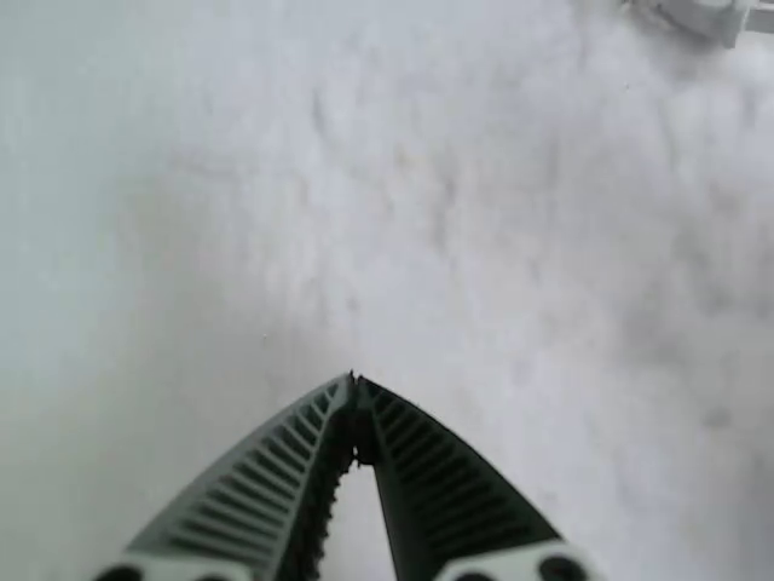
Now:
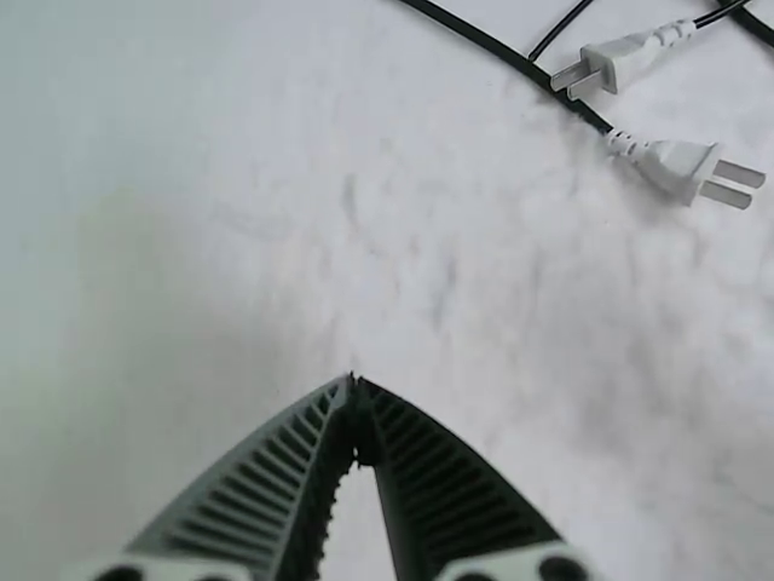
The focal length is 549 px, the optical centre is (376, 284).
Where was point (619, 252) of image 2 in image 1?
[651, 124]
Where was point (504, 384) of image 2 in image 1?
[528, 304]
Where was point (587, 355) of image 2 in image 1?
[623, 255]
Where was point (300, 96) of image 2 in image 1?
[245, 3]
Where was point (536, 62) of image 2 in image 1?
out of view
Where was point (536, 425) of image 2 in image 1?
[570, 345]
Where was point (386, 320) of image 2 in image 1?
[382, 251]
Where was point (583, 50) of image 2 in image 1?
out of view
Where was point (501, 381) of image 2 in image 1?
[523, 302]
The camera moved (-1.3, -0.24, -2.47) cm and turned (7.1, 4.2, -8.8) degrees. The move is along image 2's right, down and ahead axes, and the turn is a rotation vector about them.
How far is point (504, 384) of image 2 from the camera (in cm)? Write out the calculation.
Match in image 1: (528, 304)
Lens distortion: small
With the camera's turn undone = (528, 304) rotated by (-7.1, -4.2, 8.8) degrees = (477, 392)
Disparity in x = 477 - 504 = -27 px
Pixels from centre = 477 - 376 = 101 px
Depth = (focal length * move right - pixels from centre * move ahead) / disparity = (549 * (-1.3) - 101 * (-2.47)) / (-27) = (-713.7 - (-249.47)) / (-27) = -464.23 / (-27) = 17.2 cm
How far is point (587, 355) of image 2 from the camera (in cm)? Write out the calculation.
Match in image 1: (623, 255)
Lens distortion: small
With the camera's turn undone = (623, 255) rotated by (-7.1, -4.2, 8.8) degrees = (574, 357)
Disparity in x = 574 - 587 = -13 px
Pixels from centre = 574 - 376 = 198 px
Depth = (focal length * move right - pixels from centre * move ahead) / disparity = (549 * (-1.3) - 198 * (-2.47)) / (-13) = (-713.7 - (-489.06)) / (-13) = -224.64 / (-13) = 17.3 cm
